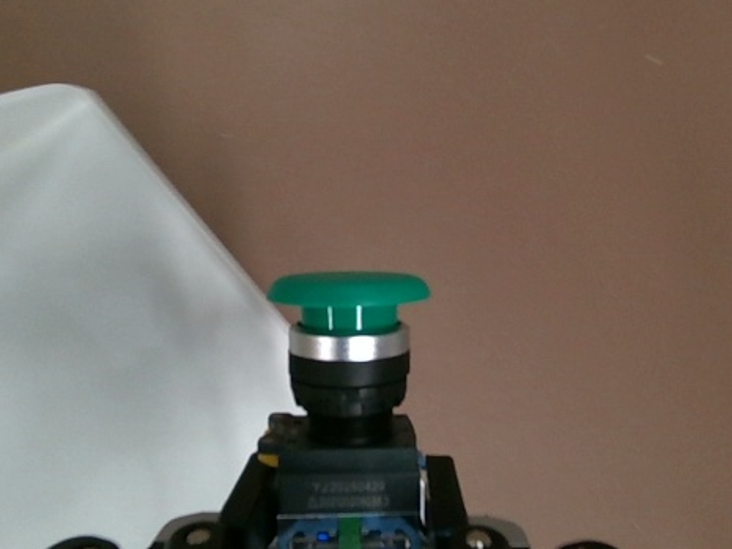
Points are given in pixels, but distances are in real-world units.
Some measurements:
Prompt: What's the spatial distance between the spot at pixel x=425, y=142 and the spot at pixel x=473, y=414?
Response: 17.6cm.

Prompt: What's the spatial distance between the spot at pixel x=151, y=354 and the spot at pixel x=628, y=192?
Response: 32.1cm.

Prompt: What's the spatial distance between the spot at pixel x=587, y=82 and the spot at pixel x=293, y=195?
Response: 22.0cm.

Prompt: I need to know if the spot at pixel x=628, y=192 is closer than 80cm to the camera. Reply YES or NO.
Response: YES.

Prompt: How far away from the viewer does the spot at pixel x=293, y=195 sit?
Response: 37.3cm.

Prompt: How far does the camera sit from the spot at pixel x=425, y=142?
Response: 39.0cm.

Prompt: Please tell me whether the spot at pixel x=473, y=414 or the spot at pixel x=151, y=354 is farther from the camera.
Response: The spot at pixel x=473, y=414.

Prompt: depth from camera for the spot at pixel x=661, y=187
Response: 41.7cm.

